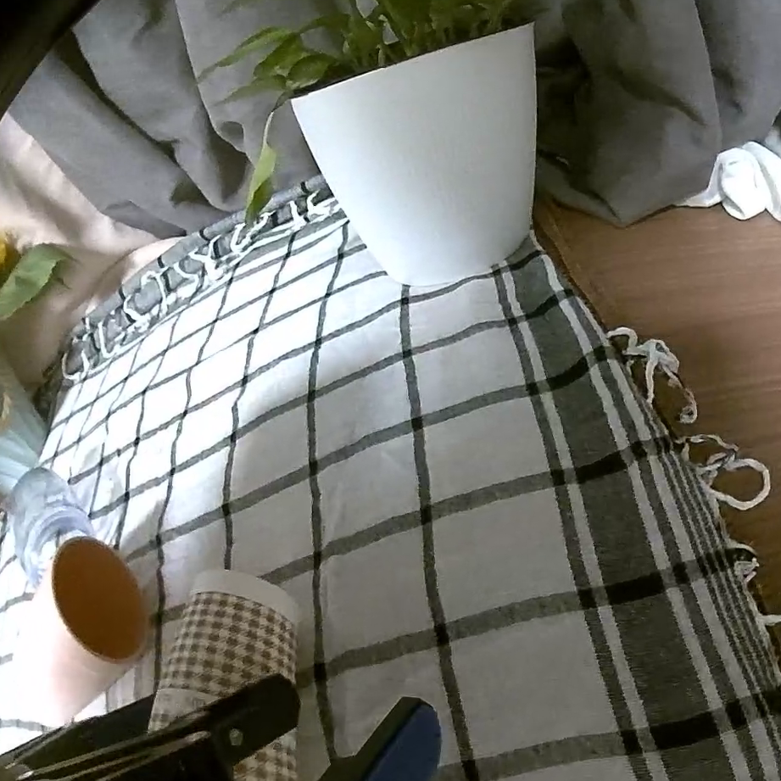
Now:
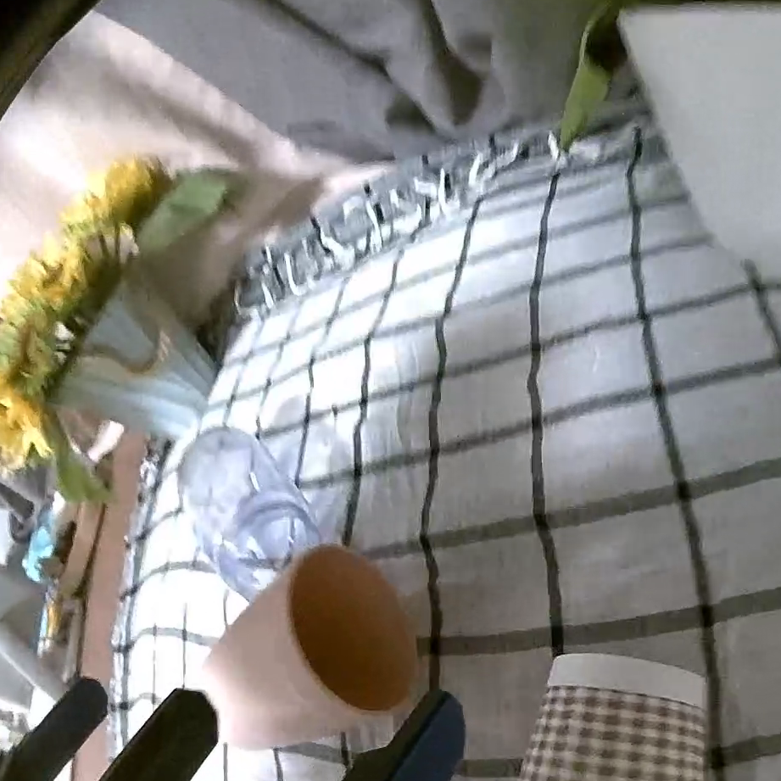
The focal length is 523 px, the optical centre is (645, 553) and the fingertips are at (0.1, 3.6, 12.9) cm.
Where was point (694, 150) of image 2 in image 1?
[350, 196]
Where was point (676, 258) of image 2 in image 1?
[355, 290]
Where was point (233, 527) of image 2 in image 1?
[37, 540]
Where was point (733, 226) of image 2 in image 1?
[392, 256]
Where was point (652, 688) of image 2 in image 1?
[248, 592]
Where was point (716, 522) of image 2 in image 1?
[333, 486]
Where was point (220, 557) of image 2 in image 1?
[30, 567]
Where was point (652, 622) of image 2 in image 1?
[285, 572]
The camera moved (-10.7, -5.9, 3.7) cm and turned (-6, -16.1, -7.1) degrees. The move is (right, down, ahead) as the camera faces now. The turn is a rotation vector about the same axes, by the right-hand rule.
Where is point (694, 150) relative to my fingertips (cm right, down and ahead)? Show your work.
In image 1: (350, 196)
Lens distortion: too large to triangulate
Estimated depth ≈ 18.9 cm
Right of the camera ≈ 2.3 cm
Down from the camera ≈ -18.8 cm
From the fingertips = (right, down, depth) - fingertips = (2.3, -18.8, 18.9) - (0.1, 3.6, 12.9) = (2.2, -22.4, 6.0) cm
Would the fingertips close on that exact spot? no
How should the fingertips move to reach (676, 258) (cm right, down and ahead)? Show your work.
In image 1: (355, 290)
Lens distortion: too large to triangulate
Estimated depth ≈ 26.3 cm
Right of the camera ≈ 1.7 cm
Down from the camera ≈ -16.8 cm
From the fingertips = (right, down, depth) - fingertips = (1.7, -16.8, 26.3) - (0.1, 3.6, 12.9) = (1.6, -20.4, 13.4) cm
Would the fingertips close on that exact spot? no
